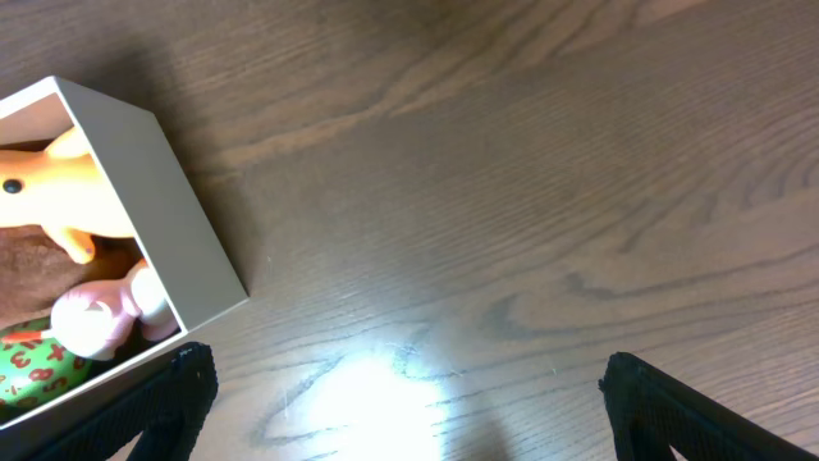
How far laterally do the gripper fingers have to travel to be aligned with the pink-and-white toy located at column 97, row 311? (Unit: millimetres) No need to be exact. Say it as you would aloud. Left two hundred eighteen millimetres
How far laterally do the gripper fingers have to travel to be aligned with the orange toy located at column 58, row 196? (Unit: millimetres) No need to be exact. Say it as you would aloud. Left two hundred fifty millimetres
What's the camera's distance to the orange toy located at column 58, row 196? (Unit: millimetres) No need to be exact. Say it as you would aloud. Two hundred ninety-four millimetres
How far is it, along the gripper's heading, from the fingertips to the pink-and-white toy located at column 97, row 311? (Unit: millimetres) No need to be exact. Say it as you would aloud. One hundred sixty-six millimetres
